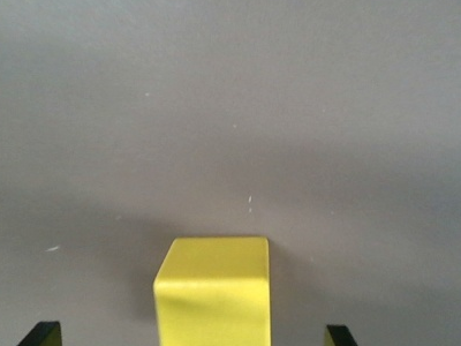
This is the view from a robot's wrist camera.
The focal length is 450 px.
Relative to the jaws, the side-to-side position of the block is 0.005 meters to the right.
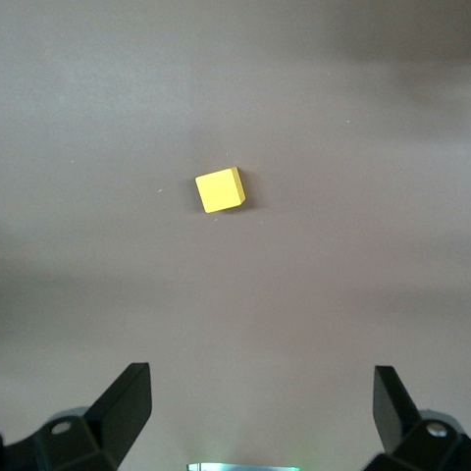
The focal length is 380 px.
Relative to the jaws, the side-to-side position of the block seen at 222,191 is 0.075 meters to the left.
